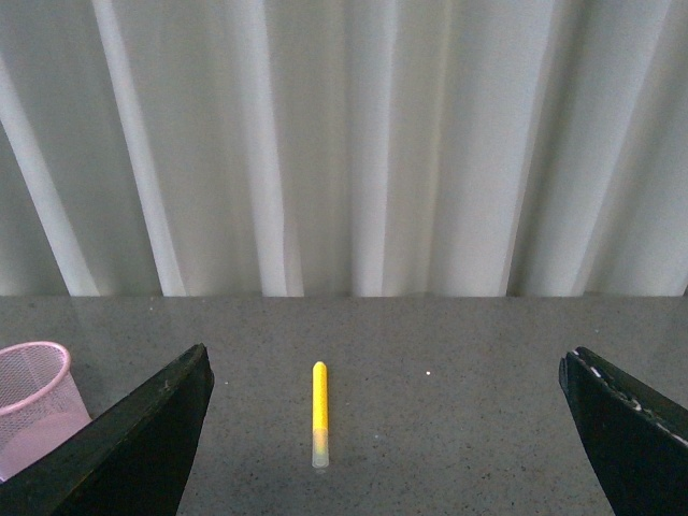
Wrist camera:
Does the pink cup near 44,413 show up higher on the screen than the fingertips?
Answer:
no
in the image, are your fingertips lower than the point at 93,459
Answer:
no
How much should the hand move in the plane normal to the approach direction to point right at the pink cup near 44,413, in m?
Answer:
left: 0.269 m / down: 0.228 m
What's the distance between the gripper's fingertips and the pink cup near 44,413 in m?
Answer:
0.394 m
